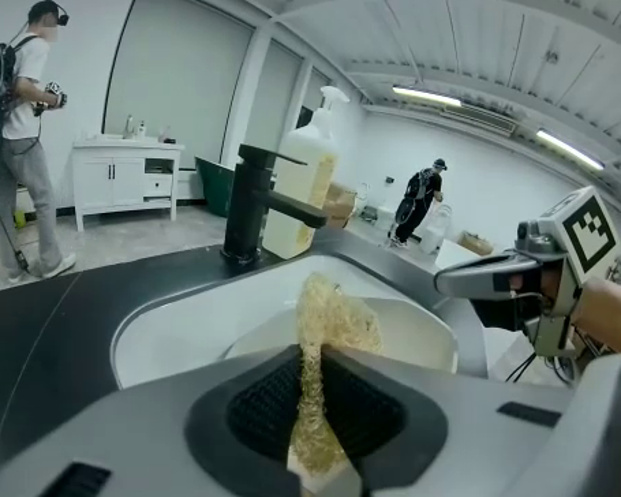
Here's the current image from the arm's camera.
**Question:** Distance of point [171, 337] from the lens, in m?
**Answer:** approximately 0.21 metres

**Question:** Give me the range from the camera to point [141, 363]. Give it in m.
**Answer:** approximately 0.15 metres

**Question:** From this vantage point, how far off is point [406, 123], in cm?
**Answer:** approximately 405 centimetres

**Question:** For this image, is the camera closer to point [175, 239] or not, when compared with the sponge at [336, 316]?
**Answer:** no

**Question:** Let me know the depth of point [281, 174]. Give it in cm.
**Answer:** approximately 33 centimetres

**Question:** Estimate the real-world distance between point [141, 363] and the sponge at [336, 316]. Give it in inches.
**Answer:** approximately 8 inches

